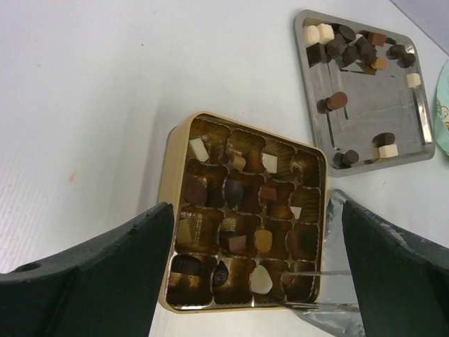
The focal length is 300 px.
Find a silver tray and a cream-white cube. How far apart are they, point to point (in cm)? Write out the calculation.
Silver tray: pixel (386, 105), depth ≈ 56.4 cm
Cream-white cube: pixel (386, 151), depth ≈ 52.0 cm
Difference in the image plane ≈ 9.0 cm
Depth difference = 56.4 - 52.0 = 4.4 cm
Distance = √(difference in the image plane² + depth difference²) = √(9.0² + 4.4²) = 10.0 cm
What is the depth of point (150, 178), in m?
0.303
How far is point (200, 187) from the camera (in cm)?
30.2
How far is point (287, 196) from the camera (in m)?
0.343
